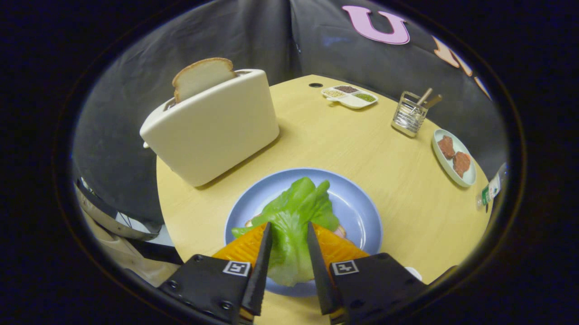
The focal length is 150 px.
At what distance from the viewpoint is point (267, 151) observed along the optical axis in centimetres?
29.3

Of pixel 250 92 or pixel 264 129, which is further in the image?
pixel 264 129

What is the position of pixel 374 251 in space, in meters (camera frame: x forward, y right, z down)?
(0.135, 0.100, 0.117)

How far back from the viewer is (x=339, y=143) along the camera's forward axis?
289 millimetres

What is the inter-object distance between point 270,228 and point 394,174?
23.6 centimetres

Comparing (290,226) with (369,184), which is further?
(369,184)

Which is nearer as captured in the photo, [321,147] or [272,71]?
[321,147]

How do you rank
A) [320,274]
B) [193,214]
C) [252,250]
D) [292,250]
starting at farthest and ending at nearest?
[193,214]
[292,250]
[252,250]
[320,274]

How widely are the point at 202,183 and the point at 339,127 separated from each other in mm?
318

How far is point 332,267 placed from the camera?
0.064 m

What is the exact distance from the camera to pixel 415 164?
235mm

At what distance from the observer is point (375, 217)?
0.523 ft

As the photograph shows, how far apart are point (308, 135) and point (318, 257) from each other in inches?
10.90

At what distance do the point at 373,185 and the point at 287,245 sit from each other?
181 millimetres

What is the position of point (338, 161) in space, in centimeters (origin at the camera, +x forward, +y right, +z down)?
(26.3, 8.2, -1.5)

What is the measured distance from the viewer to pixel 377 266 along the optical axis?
56 mm

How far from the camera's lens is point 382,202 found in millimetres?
204

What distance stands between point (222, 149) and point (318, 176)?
158 mm

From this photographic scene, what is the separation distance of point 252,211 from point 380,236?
0.176 meters

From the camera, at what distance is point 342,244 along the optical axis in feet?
0.313

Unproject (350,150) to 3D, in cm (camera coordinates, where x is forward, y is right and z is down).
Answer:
(27.6, 11.2, -4.1)

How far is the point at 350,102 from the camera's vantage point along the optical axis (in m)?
0.359

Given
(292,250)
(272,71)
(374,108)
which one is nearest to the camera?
(292,250)
